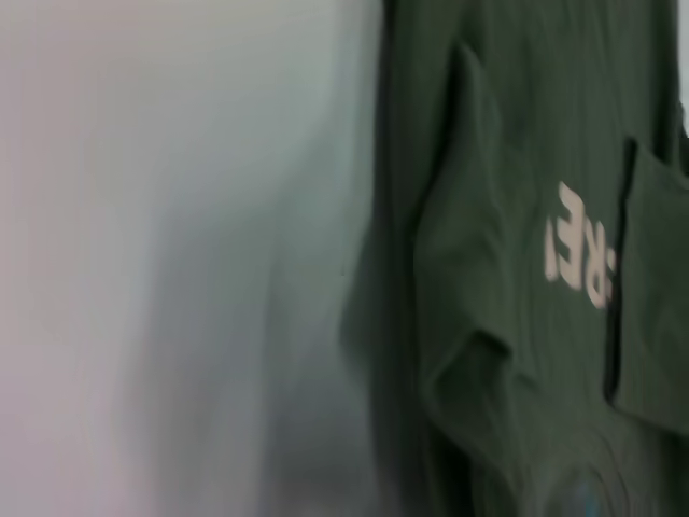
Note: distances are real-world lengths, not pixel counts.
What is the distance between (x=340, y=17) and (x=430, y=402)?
4.94 inches

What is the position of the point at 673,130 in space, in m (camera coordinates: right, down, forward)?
(0.249, -0.098, 0.492)

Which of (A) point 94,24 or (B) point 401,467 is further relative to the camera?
(B) point 401,467

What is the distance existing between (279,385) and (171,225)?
2.14 inches

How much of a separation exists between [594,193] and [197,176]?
286 mm

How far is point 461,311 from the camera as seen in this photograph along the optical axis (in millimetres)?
203

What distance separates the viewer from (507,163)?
280mm

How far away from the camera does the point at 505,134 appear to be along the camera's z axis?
0.281 metres

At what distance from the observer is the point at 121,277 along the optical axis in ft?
0.477

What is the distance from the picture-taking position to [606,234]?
1.291 ft

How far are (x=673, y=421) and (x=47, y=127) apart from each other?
0.430 meters

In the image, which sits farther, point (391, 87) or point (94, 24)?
point (391, 87)

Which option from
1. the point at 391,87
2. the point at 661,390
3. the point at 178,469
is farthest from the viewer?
the point at 661,390

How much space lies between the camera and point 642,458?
42.1cm

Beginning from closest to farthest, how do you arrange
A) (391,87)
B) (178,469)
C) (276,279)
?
(178,469) → (276,279) → (391,87)

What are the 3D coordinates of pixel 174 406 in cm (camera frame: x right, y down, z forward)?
(-3.8, 3.4, 15.4)

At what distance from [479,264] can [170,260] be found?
0.104 m

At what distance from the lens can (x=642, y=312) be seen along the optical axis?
0.421 meters

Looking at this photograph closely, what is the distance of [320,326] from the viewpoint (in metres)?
0.195

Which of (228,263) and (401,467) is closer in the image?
(228,263)

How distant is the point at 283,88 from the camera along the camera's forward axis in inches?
7.43

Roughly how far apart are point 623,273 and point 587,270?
0.059 metres

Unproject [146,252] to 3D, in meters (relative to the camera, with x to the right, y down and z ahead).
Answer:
(-0.044, -0.002, 0.151)
